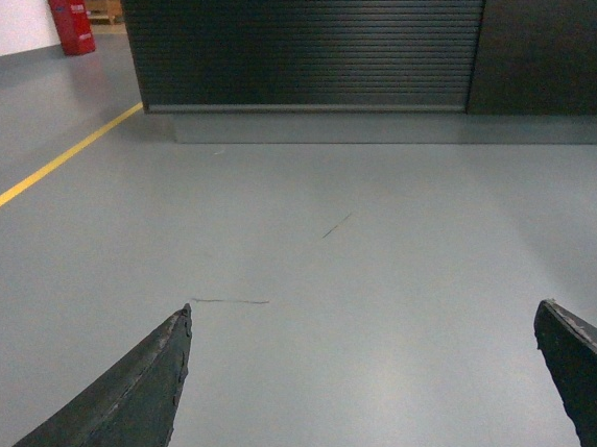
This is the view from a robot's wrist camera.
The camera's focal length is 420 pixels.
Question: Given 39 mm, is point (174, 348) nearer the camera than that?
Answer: nope

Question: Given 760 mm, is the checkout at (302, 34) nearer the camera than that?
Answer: nope

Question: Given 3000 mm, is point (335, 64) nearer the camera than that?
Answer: yep

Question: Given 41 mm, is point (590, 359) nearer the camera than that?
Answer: nope

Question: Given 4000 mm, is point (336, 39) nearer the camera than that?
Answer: yep

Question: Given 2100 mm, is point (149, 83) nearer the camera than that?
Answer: yep

